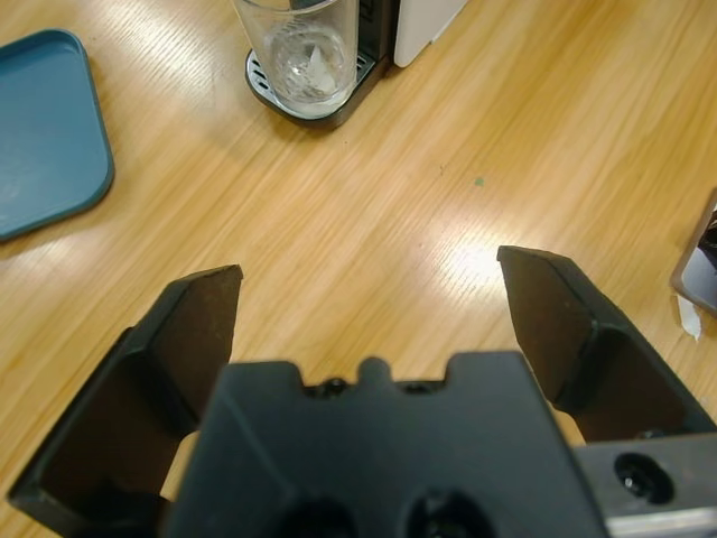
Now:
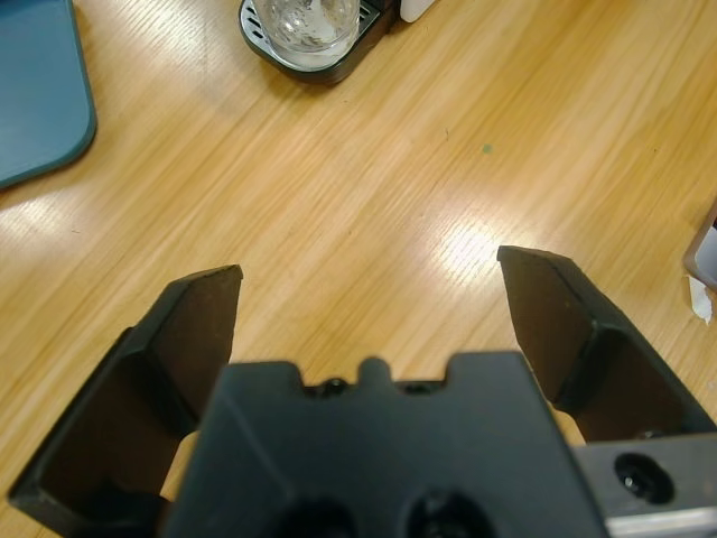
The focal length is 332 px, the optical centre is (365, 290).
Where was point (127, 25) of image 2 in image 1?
[139, 75]
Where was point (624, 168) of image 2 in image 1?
[610, 194]
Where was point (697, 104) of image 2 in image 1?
[679, 130]
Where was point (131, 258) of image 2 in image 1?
[149, 294]
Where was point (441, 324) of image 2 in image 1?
[443, 348]
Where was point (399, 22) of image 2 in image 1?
[393, 68]
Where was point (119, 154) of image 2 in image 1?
[136, 197]
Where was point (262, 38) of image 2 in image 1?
[268, 89]
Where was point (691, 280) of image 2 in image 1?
[680, 299]
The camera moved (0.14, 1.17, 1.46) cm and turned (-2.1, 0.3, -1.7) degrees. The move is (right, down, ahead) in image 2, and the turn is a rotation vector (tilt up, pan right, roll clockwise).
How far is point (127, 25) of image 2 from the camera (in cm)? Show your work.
In image 1: (139, 75)
Lens distortion: too large to triangulate
Depth by eye ≈ 25.1 cm
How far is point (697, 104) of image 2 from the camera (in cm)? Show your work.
In image 1: (679, 130)
Lens distortion: too large to triangulate
Depth by eye ≈ 26.1 cm
